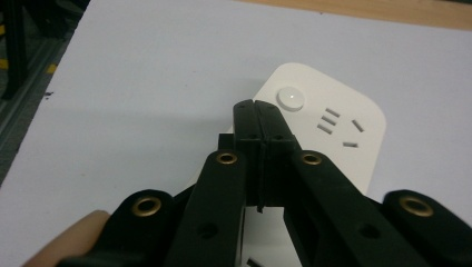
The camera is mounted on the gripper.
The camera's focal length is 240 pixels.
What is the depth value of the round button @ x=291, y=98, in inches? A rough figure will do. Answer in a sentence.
Seen from the camera, the round button @ x=291, y=98 lies at a depth of 5 inches.
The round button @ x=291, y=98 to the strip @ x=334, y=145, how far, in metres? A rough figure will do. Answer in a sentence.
The round button @ x=291, y=98 and the strip @ x=334, y=145 sit about 0.03 metres from each other.
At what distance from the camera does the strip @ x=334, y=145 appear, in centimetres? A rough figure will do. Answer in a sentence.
In camera coordinates, the strip @ x=334, y=145 has a depth of 12 centimetres.
